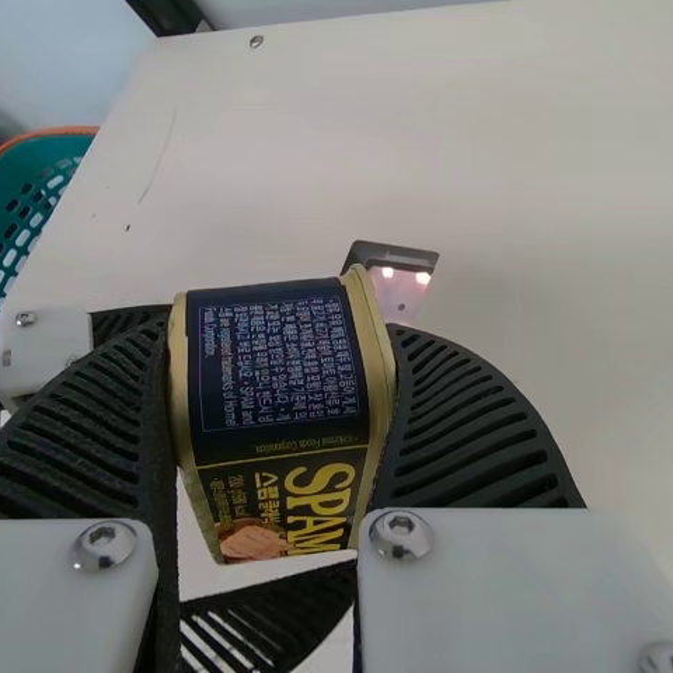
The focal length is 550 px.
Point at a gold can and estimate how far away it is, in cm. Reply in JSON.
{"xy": [283, 365], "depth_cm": 11.1}
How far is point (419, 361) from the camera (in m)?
0.11
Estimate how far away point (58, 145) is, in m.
0.74
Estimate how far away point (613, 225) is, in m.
0.29
